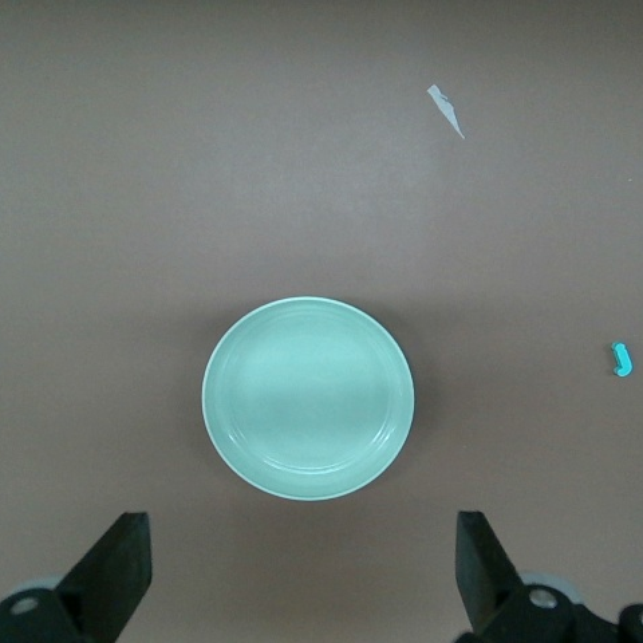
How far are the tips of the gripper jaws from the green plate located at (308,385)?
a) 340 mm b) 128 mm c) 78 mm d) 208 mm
a)
